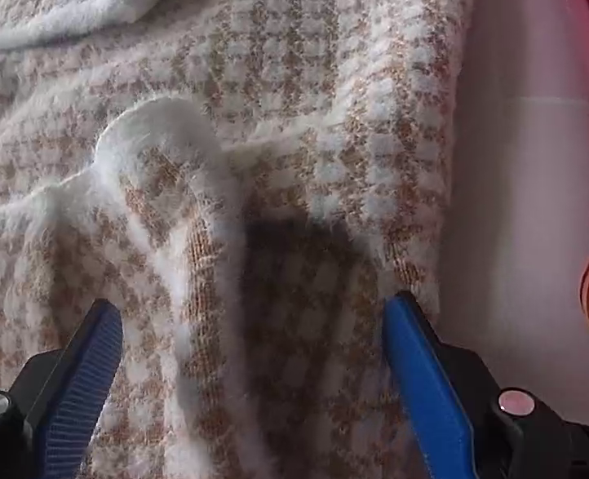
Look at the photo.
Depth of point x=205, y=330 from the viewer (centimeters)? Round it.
11 centimeters

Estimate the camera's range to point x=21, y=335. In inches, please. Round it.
6 inches

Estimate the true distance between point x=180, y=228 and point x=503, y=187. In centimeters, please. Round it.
9 centimeters

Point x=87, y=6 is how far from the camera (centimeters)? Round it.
18 centimeters

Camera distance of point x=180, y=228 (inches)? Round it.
5 inches

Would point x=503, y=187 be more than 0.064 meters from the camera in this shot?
Yes

